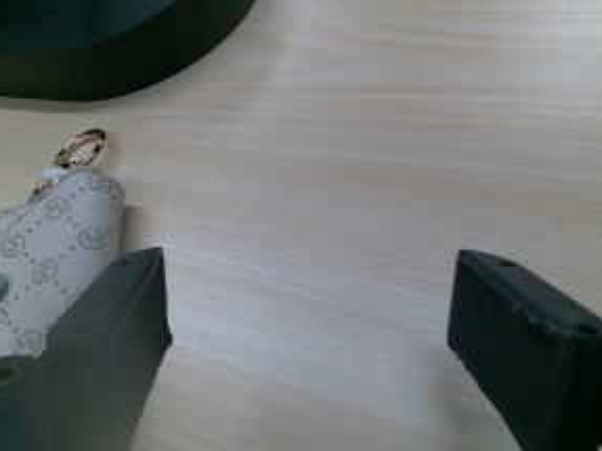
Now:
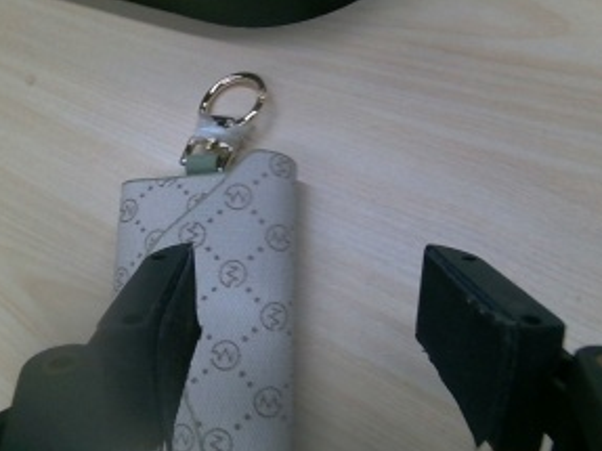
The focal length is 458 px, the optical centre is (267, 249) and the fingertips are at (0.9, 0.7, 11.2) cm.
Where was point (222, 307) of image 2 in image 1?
[32, 302]
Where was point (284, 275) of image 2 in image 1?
[94, 270]
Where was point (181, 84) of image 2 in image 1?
[44, 150]
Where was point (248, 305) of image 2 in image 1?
[56, 296]
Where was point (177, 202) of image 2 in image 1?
[7, 224]
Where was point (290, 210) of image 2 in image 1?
[106, 217]
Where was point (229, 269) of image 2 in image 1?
[42, 268]
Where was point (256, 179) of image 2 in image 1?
[74, 193]
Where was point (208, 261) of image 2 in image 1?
[25, 264]
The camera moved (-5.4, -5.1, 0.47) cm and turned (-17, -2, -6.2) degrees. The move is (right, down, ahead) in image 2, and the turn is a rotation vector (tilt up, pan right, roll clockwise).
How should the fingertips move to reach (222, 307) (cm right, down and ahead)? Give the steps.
Same point in image 1: (32, 302)
Lens distortion: small
With the camera's turn undone = (32, 302) rotated by (17, 2, 6.2) degrees = (51, 140)
Shift in x = 51 - 222 = -171 px
Pixels from centre = 51 - 267 = -216 px
Depth = (focal length * move right - pixels from centre * move ahead) / shift = (458 * (-5.4) - (-216) * 0.47) / (-171) = (-2473.2 - (-101.52)) / (-171) = -2371.68 / (-171) = 13.9 cm
Right of the camera = (x - centre x) * depth / focal length = (222 - 267) * 13.9 / 458 = -1.4 cm
Down from the camera = (y - centre y) * depth / focal length = (307 - 249) * 13.9 / 458 = 1.8 cm
From the fingertips = (right, down, depth) - fingertips = (-1.4, 1.8, 13.9) - (0.9, 0.7, 11.2) = (-2.3, 1.1, 2.7) cm
Between the fingers? no
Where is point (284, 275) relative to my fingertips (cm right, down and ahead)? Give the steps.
Same point in image 1: (94, 270)
Lens distortion: small
With the camera's turn undone = (94, 270) rotated by (17, 2, 6.2) degrees = (112, 114)
Shift in x = 112 - 284 = -172 px
Pixels from centre = 112 - 267 = -155 px
Depth = (focal length * move right - pixels from centre * move ahead) / shift = (458 * (-5.4) - (-155) * 0.47) / (-172) = (-2473.2 - (-72.85)) / (-172) = -2400.35 / (-172) = 14.0 cm
Right of the camera = (x - centre x) * depth / focal length = (284 - 267) * 14.0 / 458 = 0.5 cm
Down from the camera = (y - centre y) * depth / focal length = (275 - 249) * 14.0 / 458 = 0.8 cm
From the fingertips = (right, down, depth) - fingertips = (0.5, 0.8, 14.0) - (0.9, 0.7, 11.2) = (-0.4, 0.1, 2.8) cm
Between the fingers? no
